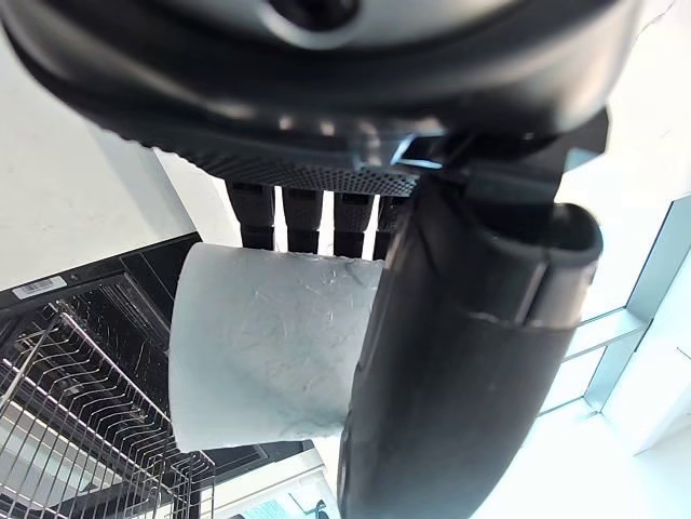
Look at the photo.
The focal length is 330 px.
Q: Which is further off, the spot at (x=57, y=361) or the spot at (x=333, y=301)?
A: The spot at (x=57, y=361)
Q: Measure the straight-line distance from the spot at (x=333, y=301) to the spot at (x=229, y=300).
A: 1.2 inches
Q: Which is the far one, the spot at (x=204, y=375) or the spot at (x=482, y=146)?
A: The spot at (x=204, y=375)
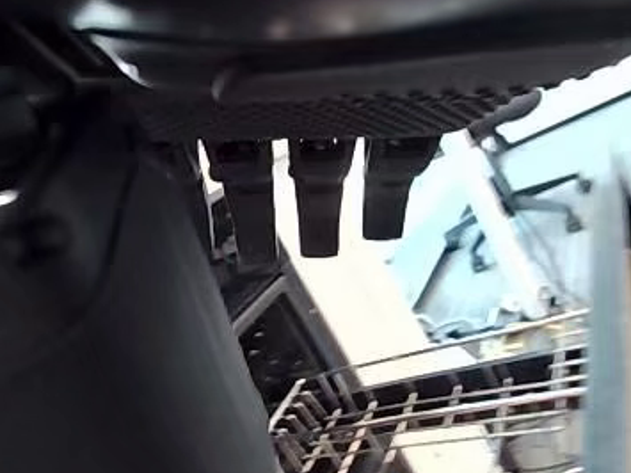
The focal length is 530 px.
Q: Which is further off, the spot at (x=263, y=128) or the spot at (x=400, y=52)?
A: The spot at (x=263, y=128)
Q: Measure the straight-line distance from the spot at (x=386, y=171) to the spot at (x=0, y=296).
A: 4.3 inches
Q: Which is the far one, the spot at (x=386, y=171) or the spot at (x=363, y=120)?
A: The spot at (x=386, y=171)
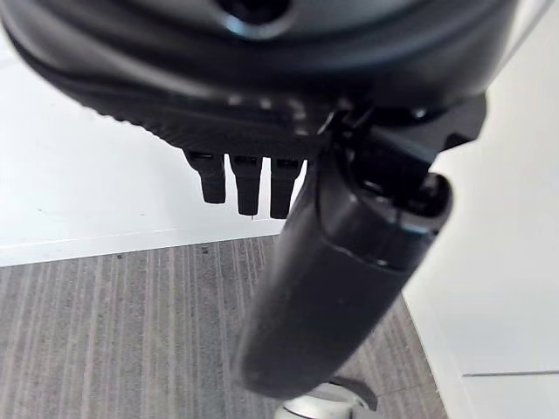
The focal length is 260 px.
Q: Which is further off, the spot at (x=320, y=153) or the spot at (x=70, y=332)?
A: The spot at (x=70, y=332)
Q: Measure the straight-line distance from the spot at (x=70, y=332) to the spot at (x=410, y=48).
A: 32.2 inches
Q: Which is the far one, the spot at (x=289, y=264) or the spot at (x=410, y=48)?
A: The spot at (x=289, y=264)
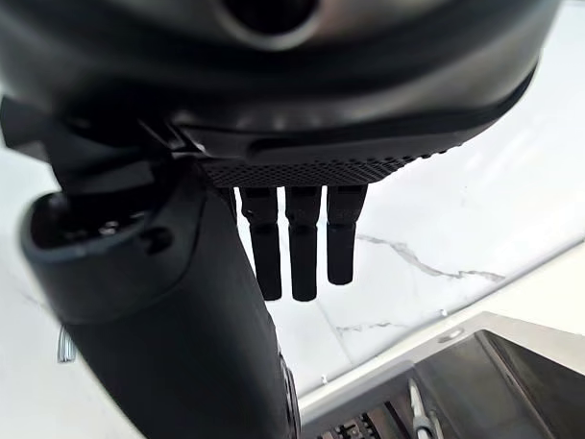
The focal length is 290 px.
Q: Which is further off, the spot at (x=336, y=257) or the spot at (x=378, y=344)?
A: The spot at (x=378, y=344)
Q: Measure the straight-line distance from the spot at (x=313, y=365) to the spot at (x=522, y=153).
A: 17.7 inches
Q: Which is the far one, the spot at (x=465, y=313) or the spot at (x=441, y=38)?
A: The spot at (x=465, y=313)
